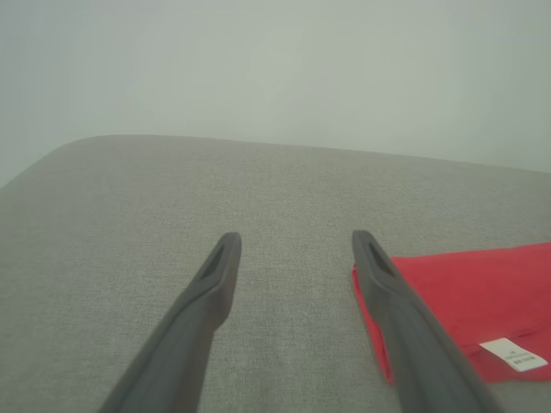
In this image, the depth of pixel (x=527, y=343) is roughly 187mm.
The distance between the lens and pixel (x=471, y=72) is 552mm.
Given pixel (x=532, y=135) and pixel (x=121, y=338), the farther one from the lens is pixel (x=532, y=135).
In this image, the depth of pixel (x=138, y=336) is roughly 191mm.
The 3D distance between pixel (x=138, y=336) and pixel (x=532, y=135) comes to 871mm.
Measured from the camera, the farther of pixel (x=1, y=98) and pixel (x=294, y=216) is pixel (x=1, y=98).
